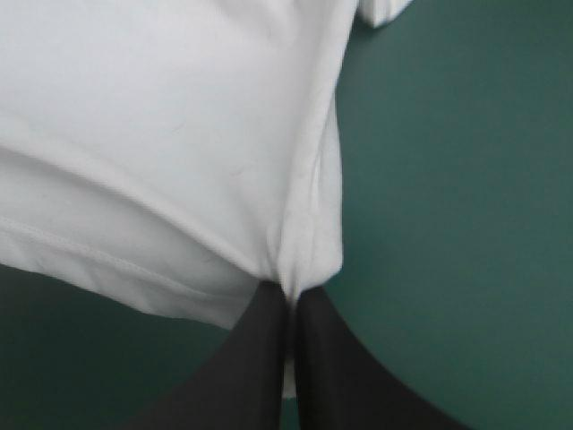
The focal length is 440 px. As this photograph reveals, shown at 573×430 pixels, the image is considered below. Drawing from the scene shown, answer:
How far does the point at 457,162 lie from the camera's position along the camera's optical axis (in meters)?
0.25

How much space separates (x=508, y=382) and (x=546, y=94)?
0.524ft

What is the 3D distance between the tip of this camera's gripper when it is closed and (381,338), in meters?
0.14

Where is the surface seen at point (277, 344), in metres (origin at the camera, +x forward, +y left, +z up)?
(0.088, 0.002, -0.030)

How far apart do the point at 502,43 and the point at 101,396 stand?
29.6 centimetres

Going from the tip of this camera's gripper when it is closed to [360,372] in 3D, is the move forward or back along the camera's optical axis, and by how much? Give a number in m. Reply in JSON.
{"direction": "back", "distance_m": 0.047}

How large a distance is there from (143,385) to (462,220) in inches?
7.74

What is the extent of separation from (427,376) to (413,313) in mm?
35

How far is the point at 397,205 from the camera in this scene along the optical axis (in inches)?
9.73

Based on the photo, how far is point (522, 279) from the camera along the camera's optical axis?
24.3 centimetres

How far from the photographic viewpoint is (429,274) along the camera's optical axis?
0.803 feet

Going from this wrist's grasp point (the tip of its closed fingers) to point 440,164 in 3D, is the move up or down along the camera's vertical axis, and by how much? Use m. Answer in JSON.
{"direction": "up", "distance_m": 0.049}

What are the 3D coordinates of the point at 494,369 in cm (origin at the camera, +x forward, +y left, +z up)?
(24.2, -11.3, -9.5)

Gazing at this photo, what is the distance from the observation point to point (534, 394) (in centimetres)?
24.0

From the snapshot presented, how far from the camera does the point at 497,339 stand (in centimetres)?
24.2

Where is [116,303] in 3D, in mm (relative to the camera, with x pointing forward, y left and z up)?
(244, 92, -60)

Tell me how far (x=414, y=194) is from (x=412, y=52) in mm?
81

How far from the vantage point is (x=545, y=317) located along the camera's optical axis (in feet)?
0.79

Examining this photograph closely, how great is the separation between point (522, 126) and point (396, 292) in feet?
0.38

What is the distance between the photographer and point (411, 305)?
244 millimetres

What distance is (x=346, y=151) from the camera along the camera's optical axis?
0.25 m

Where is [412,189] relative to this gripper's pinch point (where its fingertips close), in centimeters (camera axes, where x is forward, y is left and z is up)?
(12.5, -6.9, 3.5)
